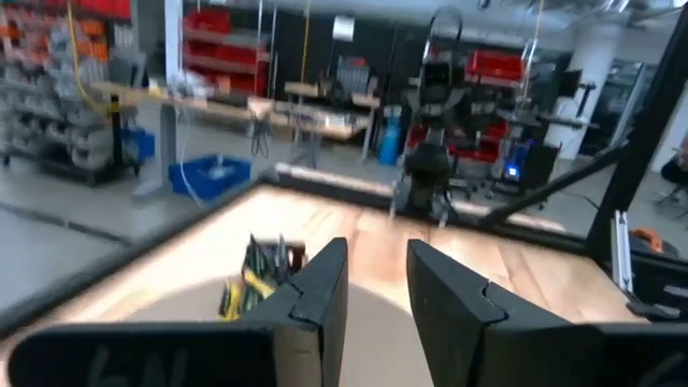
**Question:** Please give the three-axis offset from the jaws to the tray at pixel <258, 276>.
**Answer:** left: 106 millimeters / down: 153 millimeters / forward: 225 millimeters

